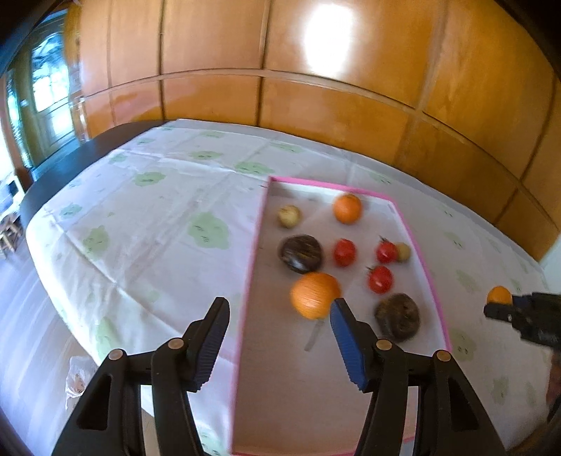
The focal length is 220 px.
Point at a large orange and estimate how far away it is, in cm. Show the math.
Position in the image: (314, 292)
Endpoints: (300, 314), (328, 274)
Size in pixels = √((328 - 300)² + (314 - 274)²) = 49 px
Physical size ≈ 3.8 cm
Depth = focal length · physical size / size in pixels = 220 · 3.8 / 49 = 17.1 cm
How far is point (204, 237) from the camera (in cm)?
23.4
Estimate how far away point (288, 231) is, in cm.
24.8
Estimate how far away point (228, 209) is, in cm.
27.0
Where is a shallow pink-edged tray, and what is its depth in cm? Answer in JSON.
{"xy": [298, 402], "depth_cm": 13.1}
